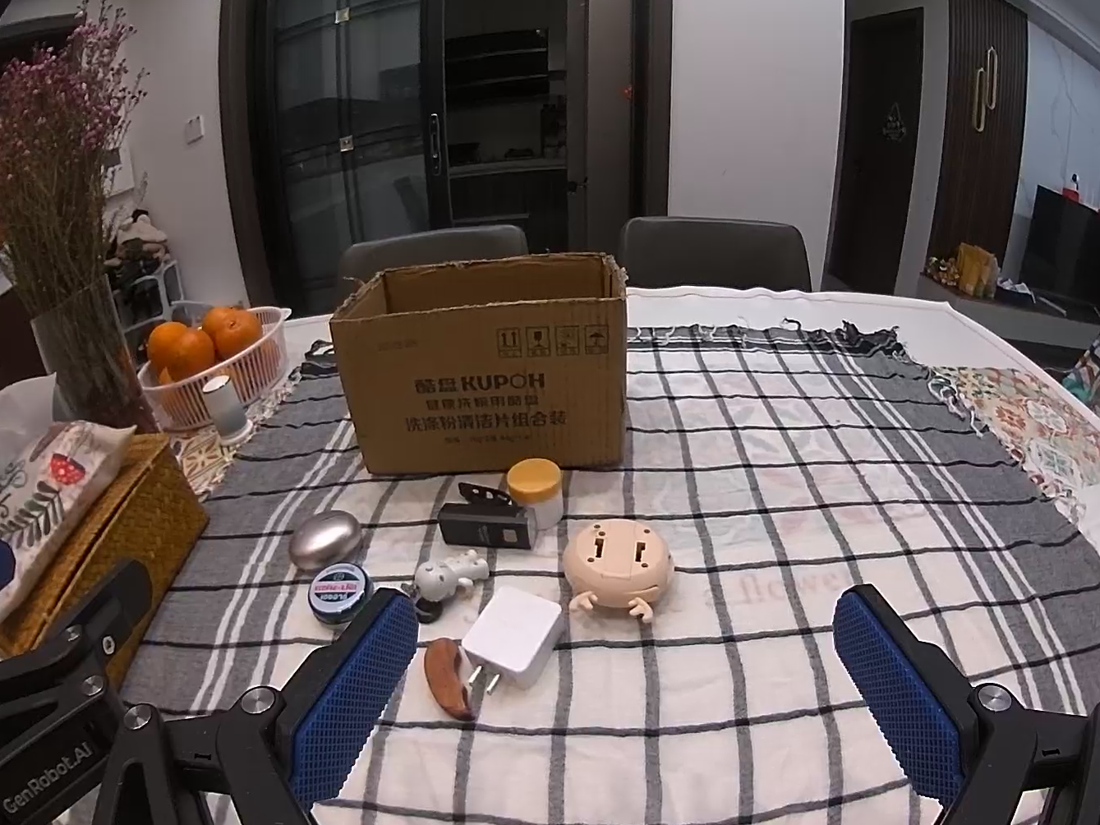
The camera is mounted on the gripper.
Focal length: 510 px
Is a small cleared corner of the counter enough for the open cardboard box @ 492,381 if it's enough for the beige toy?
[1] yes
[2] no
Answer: [2]
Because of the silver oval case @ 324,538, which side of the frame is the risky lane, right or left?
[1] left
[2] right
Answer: [1]
